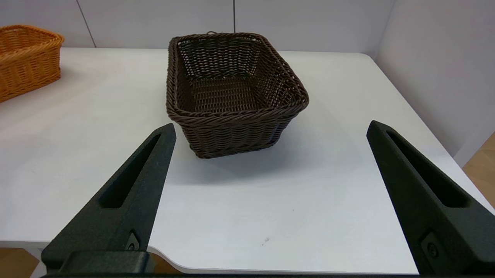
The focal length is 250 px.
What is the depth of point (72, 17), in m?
0.664
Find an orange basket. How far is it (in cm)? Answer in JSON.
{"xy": [40, 48], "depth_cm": 51.2}
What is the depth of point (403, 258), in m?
0.267
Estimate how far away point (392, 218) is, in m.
0.306
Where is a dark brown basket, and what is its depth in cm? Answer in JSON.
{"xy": [238, 95], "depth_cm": 52.6}
